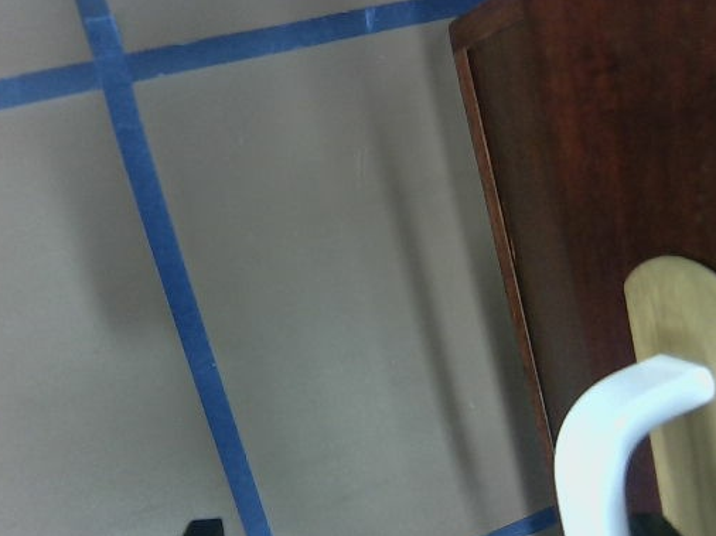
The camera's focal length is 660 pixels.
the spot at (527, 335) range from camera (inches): 11
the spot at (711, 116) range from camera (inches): 6
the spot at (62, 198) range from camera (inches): 9
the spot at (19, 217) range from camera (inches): 9
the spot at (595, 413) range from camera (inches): 6
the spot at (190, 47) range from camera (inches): 10
